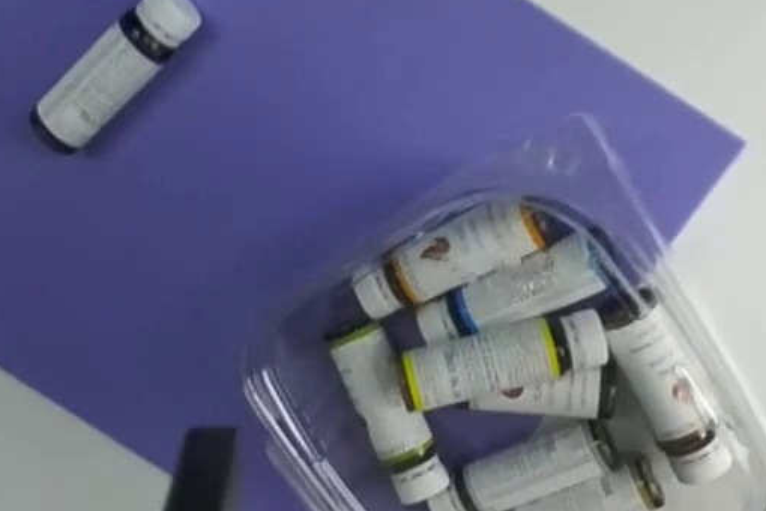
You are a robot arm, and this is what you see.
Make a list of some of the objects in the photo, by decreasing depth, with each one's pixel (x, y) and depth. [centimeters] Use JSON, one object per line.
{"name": "white round object", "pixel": [422, 483], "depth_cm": 45.1}
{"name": "small white vial", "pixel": [364, 358], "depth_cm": 43.9}
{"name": "small white vial", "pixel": [583, 394], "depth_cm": 42.7}
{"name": "white round object", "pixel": [717, 457], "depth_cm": 42.6}
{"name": "small white vial", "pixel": [652, 355], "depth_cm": 41.6}
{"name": "small white vial", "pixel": [542, 349], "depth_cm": 41.6}
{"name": "small white vial", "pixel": [482, 239], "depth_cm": 41.5}
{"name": "small white vial", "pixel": [560, 275], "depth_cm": 41.4}

